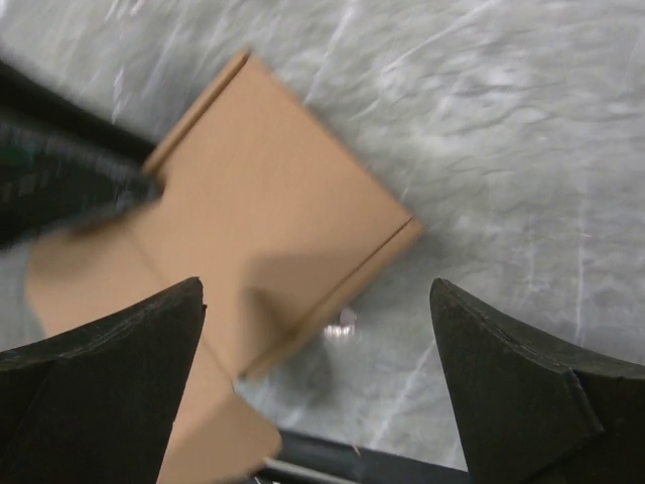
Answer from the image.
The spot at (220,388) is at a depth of 16.7 centimetres.
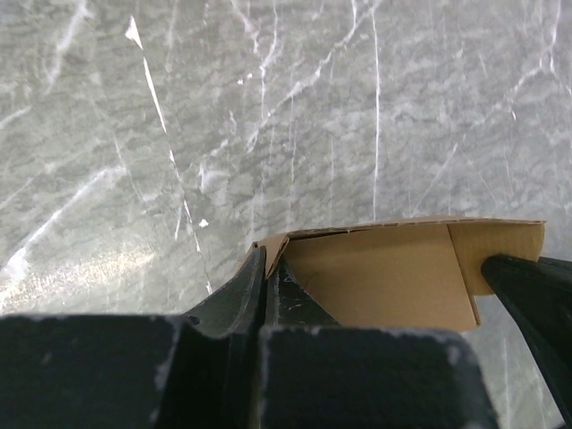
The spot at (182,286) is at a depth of 24.8 centimetres.
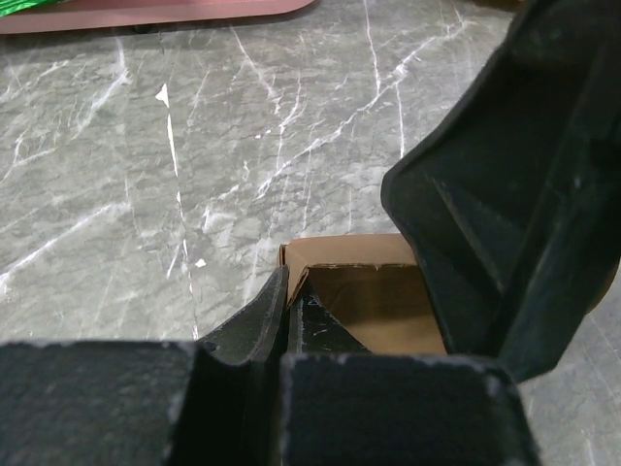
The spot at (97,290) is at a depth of 23.9 centimetres.
